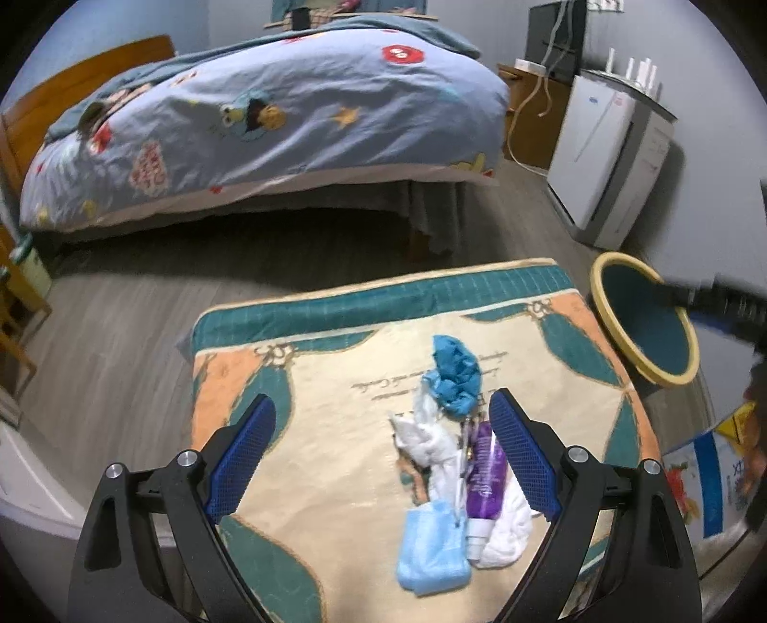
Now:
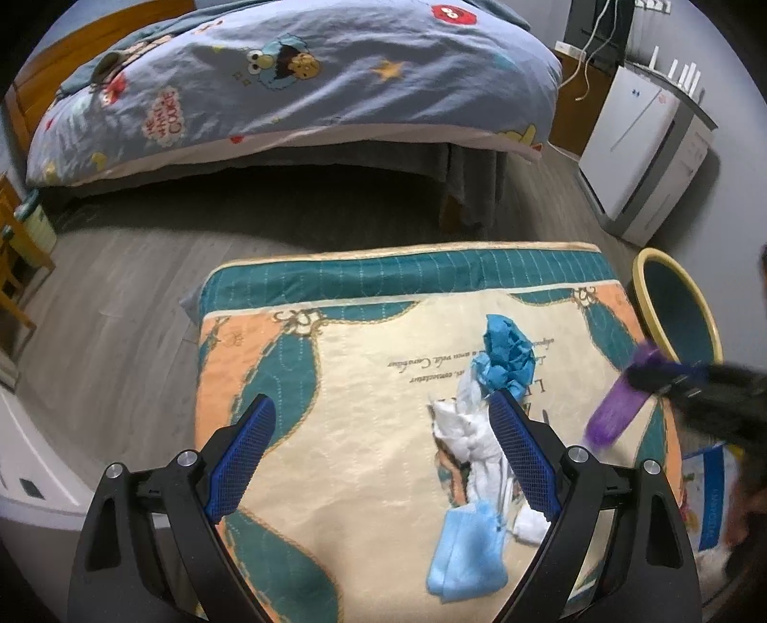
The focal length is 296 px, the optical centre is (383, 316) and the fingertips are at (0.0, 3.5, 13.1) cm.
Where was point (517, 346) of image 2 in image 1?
[462, 361]
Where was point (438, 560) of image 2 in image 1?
[403, 554]
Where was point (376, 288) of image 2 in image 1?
[339, 321]
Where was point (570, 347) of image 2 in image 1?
[524, 357]
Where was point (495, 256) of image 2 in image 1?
[447, 282]
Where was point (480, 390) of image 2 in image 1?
[435, 402]
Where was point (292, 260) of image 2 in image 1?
[267, 302]
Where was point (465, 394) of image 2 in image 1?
[419, 406]
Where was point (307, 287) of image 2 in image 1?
[280, 324]
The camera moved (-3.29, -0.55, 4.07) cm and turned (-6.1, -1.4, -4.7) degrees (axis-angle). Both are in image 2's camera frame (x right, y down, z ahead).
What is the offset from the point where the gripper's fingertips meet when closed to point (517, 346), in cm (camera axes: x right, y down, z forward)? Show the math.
Same point in image 1: (462, 361)
Lens distortion: too large to triangulate
Estimated depth: about 22.3 cm
Right of the camera: about 10.9 cm
Down from the camera: about 2.4 cm
Offset = (right, down, depth) - fingertips = (10.9, 2.4, 22.3) - (0.0, 3.5, 13.1) = (10.9, -1.1, 9.2) cm
Between the fingers? no
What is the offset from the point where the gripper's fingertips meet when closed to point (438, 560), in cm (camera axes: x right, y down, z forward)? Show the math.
Same point in image 1: (403, 554)
Lens distortion: too large to triangulate
Estimated depth: about 15.1 cm
Right of the camera: about 3.8 cm
Down from the camera: about 17.0 cm
Offset = (right, down, depth) - fingertips = (3.8, 17.0, 15.1) - (0.0, 3.5, 13.1) = (3.8, 13.5, 2.0) cm
Between the fingers? no
